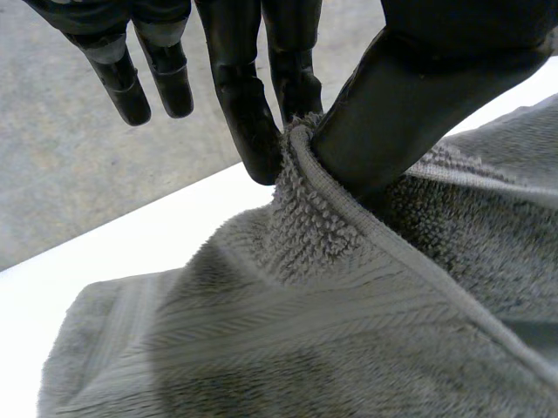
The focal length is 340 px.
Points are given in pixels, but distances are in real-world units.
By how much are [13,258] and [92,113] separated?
0.300 meters

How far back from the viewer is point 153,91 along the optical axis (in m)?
0.647

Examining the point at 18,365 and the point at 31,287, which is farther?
the point at 31,287

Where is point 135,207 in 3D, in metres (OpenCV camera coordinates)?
(-0.288, -0.008, 0.682)

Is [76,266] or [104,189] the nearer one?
[76,266]

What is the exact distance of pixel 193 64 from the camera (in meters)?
0.667

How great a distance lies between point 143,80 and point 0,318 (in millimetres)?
447

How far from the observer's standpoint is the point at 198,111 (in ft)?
2.271

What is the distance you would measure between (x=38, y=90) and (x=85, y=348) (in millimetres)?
532

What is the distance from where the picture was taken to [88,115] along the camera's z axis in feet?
2.011

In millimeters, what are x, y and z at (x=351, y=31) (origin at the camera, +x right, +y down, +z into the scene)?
(168, -422, 795)

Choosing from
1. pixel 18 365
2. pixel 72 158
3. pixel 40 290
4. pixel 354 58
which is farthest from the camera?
pixel 354 58

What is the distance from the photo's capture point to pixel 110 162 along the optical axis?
0.646 meters

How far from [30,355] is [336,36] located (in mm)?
807

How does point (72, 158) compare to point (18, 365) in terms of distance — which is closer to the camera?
point (18, 365)

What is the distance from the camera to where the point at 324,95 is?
0.805 metres

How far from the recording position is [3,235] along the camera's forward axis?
0.601 meters

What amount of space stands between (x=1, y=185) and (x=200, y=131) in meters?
0.360

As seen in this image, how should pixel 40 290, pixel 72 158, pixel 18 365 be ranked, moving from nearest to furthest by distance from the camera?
pixel 18 365, pixel 40 290, pixel 72 158

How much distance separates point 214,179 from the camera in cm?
69.5

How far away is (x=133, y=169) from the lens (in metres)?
0.667

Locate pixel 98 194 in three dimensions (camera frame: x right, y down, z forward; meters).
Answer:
(-0.347, -0.033, 0.650)

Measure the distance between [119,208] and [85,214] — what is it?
0.061 meters
